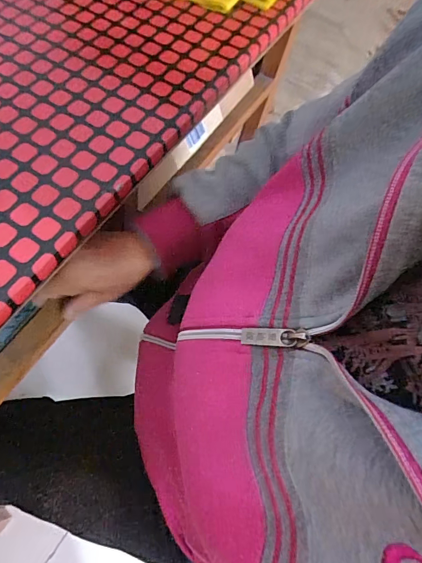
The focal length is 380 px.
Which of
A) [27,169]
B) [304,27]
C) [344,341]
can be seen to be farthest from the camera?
[304,27]

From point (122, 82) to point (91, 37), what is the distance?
8.9cm

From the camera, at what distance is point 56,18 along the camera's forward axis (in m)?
0.41

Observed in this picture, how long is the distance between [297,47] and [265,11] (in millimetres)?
430

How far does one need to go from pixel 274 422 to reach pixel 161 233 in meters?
0.23

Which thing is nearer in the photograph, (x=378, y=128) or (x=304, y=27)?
(x=378, y=128)

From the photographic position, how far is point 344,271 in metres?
0.22

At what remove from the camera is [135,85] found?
1.278 feet

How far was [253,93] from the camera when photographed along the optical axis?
26.43 inches

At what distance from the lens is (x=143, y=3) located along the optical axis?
0.46 meters

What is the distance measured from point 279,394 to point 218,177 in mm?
247

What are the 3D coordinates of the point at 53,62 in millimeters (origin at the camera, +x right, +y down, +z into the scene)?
(-176, -239, 379)

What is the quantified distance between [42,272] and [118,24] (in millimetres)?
340

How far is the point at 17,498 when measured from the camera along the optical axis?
0.42 meters

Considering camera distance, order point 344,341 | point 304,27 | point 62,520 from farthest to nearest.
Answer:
point 304,27 > point 62,520 > point 344,341

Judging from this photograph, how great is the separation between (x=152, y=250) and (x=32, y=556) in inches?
34.40

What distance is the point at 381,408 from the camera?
0.16 meters

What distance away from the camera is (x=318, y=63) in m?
0.92

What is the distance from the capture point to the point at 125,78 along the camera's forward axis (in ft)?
1.28

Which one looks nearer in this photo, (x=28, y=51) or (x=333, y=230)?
(x=333, y=230)

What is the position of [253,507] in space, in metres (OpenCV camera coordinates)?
(0.017, 0.115, 0.204)

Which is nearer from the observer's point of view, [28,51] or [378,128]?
[378,128]

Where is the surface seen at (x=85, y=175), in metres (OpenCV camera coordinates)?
(-0.119, -0.097, 0.325)
